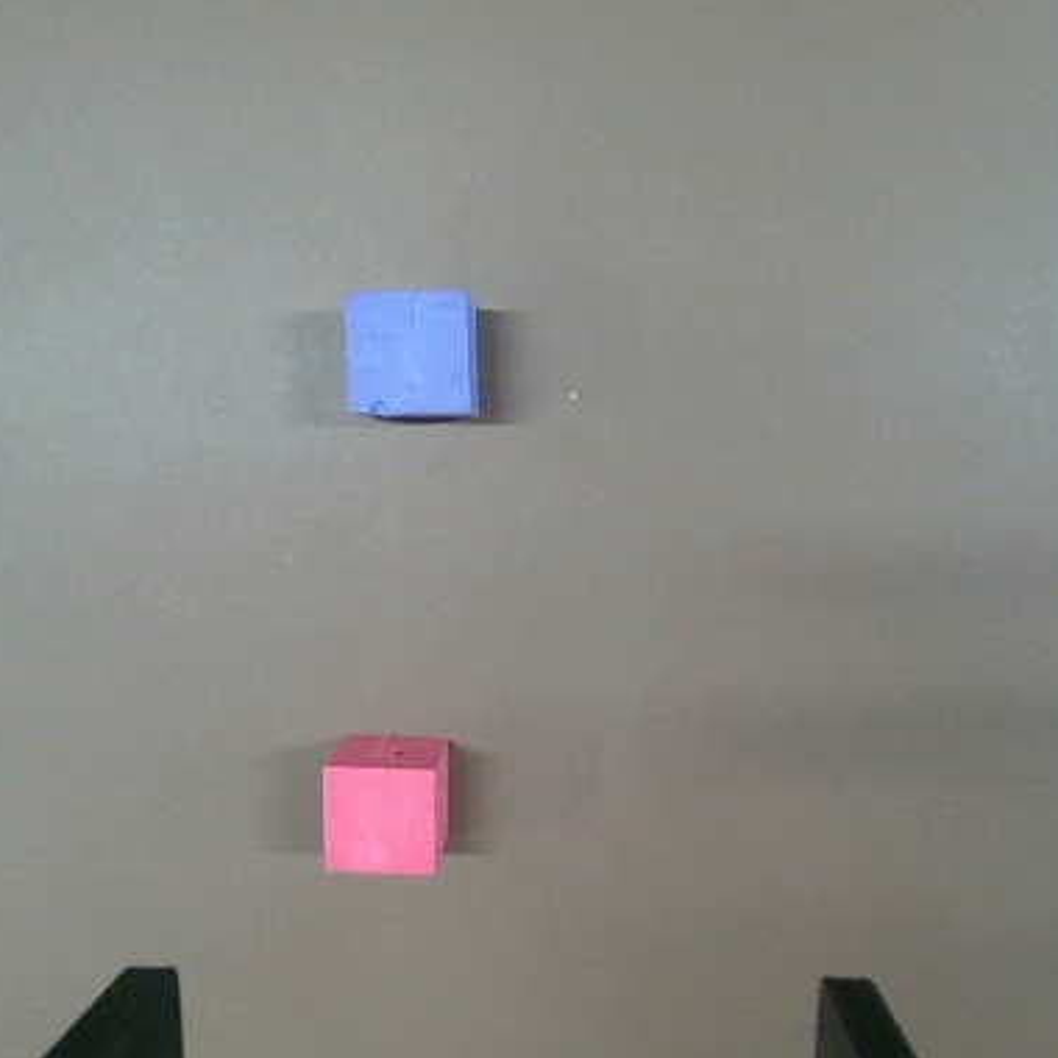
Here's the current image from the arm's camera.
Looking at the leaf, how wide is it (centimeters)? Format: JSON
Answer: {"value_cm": null}
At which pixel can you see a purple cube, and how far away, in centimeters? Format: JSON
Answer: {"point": [410, 357], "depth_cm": 53.4}
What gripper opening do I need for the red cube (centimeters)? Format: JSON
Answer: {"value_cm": 6.8}
